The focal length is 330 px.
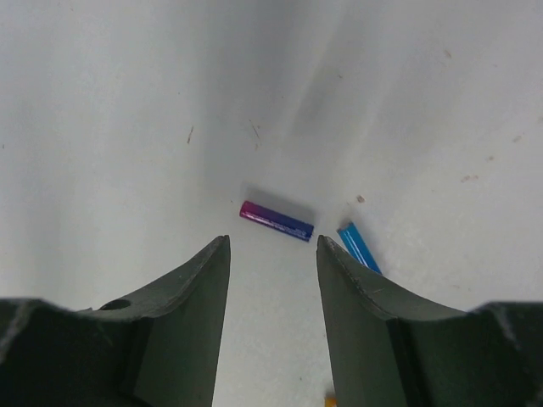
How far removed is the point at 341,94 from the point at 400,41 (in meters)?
0.039

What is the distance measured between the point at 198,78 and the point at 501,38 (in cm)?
15.9

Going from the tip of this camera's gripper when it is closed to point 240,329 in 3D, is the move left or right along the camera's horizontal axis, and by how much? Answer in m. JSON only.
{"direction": "left", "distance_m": 0.021}

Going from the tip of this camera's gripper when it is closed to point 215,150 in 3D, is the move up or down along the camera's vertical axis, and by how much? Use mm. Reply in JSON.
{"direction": "up", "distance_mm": 49}

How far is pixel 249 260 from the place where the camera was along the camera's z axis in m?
0.202

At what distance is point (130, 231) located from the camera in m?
0.210

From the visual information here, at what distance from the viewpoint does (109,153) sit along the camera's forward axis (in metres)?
0.203

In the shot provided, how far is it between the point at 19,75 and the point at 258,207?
0.169 meters

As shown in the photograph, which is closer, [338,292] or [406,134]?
[338,292]

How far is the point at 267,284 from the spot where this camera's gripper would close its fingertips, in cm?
6.2

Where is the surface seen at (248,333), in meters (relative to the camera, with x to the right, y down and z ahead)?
(-0.017, 0.082, 0.211)

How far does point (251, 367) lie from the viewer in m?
0.215

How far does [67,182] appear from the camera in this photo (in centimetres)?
21.0

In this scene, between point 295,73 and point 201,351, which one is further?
point 295,73

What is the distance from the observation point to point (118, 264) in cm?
21.5

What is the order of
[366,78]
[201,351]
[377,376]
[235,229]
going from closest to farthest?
1. [377,376]
2. [201,351]
3. [366,78]
4. [235,229]

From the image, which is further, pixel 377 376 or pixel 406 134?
pixel 406 134

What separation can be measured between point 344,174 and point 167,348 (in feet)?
0.466

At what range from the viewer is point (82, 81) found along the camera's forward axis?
0.649 ft

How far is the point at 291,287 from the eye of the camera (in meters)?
0.201

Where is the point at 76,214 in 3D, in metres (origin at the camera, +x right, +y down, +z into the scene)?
(-0.129, 0.005, 0.213)

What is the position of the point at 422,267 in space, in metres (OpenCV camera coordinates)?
(0.084, 0.035, 0.189)

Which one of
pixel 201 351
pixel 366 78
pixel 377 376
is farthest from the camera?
pixel 366 78

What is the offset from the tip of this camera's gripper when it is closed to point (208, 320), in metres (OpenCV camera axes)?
(-0.020, 0.019, -0.046)

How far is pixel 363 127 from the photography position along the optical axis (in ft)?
0.593

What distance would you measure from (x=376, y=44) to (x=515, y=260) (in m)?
0.140

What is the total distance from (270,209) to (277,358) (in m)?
0.097
